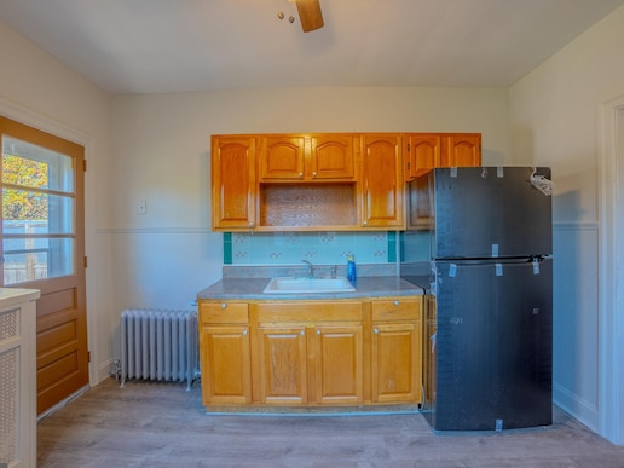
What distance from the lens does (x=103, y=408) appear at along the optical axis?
2.16 metres

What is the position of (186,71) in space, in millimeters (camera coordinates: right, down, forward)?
(-1011, -1307, 2344)

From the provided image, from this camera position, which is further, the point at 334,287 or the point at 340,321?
the point at 334,287

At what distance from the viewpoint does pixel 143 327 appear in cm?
242

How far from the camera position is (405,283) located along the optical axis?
7.44 ft

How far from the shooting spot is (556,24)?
1853 mm

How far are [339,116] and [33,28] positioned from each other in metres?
2.18

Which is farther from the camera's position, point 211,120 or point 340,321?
point 211,120

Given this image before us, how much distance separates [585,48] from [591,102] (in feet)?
1.21

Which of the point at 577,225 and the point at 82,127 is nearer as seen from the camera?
the point at 577,225

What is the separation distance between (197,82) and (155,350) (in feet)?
7.53

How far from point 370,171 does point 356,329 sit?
1.21 m

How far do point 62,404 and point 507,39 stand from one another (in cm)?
412

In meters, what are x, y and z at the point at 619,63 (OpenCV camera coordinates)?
(1.82, -1.01, 1.73)

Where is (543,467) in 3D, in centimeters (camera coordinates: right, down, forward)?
(126, 128, 161)

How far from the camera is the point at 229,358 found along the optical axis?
2.02 metres

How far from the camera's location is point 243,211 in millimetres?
2317

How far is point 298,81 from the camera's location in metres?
2.53

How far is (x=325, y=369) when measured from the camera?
2.02 meters

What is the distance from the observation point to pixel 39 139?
204 cm

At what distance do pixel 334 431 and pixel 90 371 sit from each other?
6.81 ft
